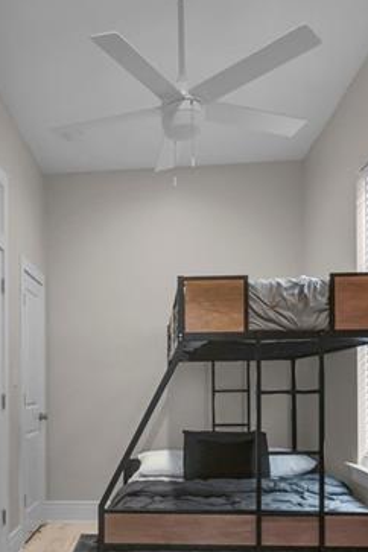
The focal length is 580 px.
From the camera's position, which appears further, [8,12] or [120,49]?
[8,12]

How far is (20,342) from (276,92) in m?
2.31

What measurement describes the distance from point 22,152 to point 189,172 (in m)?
1.47

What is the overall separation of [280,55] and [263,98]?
59.4 inches

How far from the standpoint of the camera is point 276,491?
10.3 ft

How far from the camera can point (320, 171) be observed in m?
4.69

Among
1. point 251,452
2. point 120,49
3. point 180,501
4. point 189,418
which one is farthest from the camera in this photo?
point 189,418

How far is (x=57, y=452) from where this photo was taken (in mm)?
4677

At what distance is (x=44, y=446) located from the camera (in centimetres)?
461

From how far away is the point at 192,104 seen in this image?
2.85m

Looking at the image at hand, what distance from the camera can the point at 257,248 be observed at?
511 cm

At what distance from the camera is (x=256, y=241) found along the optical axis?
511 cm

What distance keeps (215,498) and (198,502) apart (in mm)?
145

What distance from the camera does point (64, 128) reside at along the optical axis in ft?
10.1

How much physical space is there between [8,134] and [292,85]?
1834mm

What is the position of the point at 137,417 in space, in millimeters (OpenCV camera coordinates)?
(-388, 1193, 4743)

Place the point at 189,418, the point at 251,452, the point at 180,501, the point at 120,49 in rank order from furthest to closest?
the point at 189,418, the point at 251,452, the point at 180,501, the point at 120,49

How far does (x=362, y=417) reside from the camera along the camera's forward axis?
11.5ft

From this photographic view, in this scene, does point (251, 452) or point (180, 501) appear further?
point (251, 452)

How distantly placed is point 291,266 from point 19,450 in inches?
107

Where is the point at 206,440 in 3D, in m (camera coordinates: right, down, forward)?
(0.15, 1.06, 3.66)

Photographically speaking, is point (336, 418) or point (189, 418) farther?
point (189, 418)

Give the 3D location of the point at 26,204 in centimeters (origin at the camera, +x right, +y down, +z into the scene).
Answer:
(-119, -52, 440)
